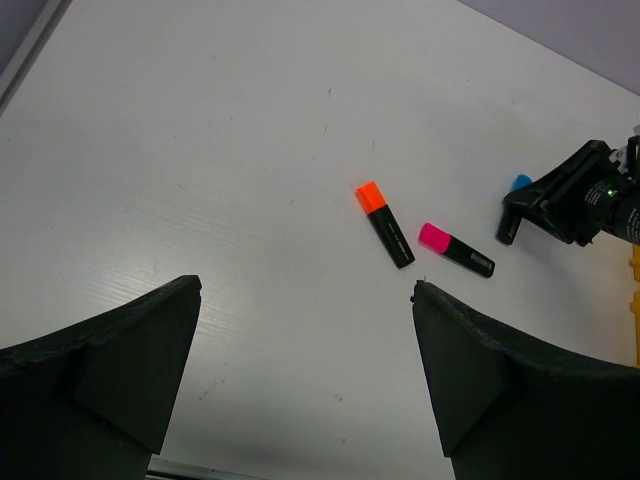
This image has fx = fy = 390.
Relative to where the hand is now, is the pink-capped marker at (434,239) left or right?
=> Right
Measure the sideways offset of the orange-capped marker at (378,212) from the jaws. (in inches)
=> Right 2.8 in
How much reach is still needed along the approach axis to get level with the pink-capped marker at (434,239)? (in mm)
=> 215 mm
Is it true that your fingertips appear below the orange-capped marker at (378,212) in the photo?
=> Yes
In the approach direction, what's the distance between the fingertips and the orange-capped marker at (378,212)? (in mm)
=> 228 mm
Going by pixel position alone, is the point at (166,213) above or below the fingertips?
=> Above
